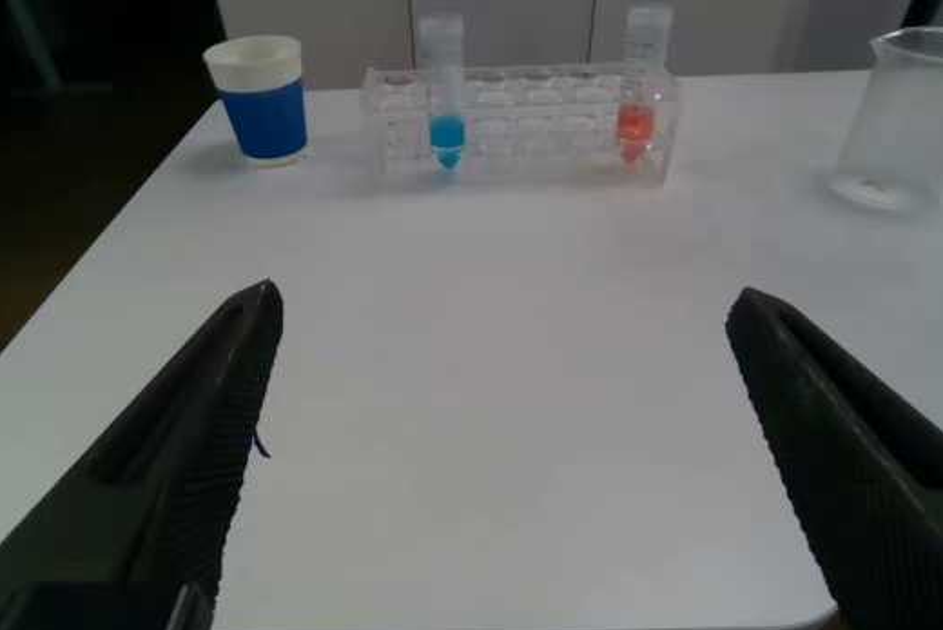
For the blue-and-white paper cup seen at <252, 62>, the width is 6.3cm.
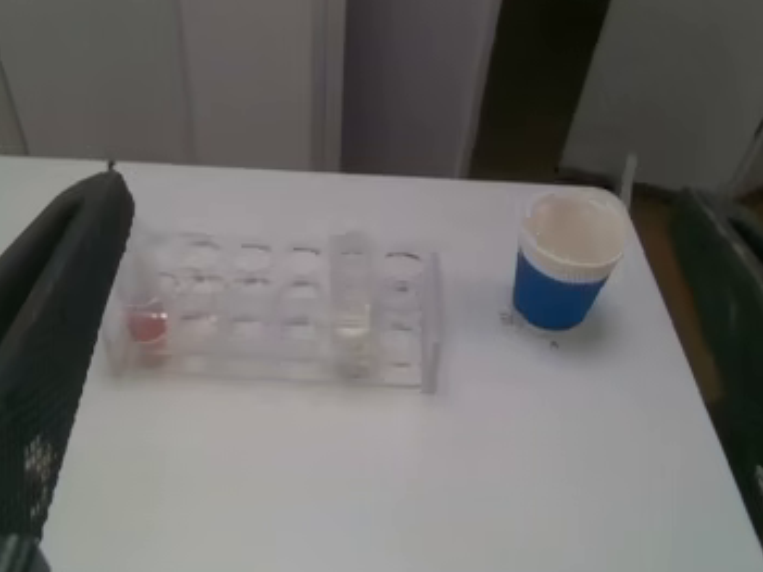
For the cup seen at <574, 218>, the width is 6.6cm.
